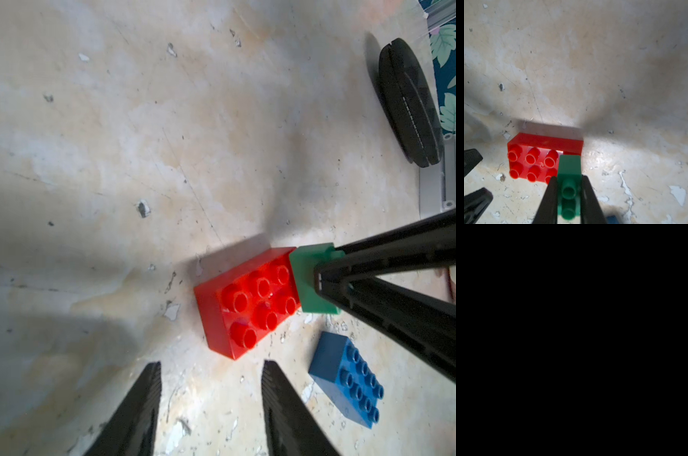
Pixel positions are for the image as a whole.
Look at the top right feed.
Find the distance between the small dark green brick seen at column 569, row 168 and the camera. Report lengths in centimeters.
8.8 cm
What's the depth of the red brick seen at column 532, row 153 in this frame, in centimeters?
10.9 cm
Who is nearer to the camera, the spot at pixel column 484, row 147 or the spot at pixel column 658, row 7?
the spot at pixel column 658, row 7
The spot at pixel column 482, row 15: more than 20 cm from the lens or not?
no
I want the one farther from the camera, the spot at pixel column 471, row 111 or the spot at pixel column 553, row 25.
the spot at pixel column 471, row 111
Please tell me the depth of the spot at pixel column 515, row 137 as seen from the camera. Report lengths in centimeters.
12.2 cm
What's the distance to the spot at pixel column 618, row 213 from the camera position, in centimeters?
14.2 cm
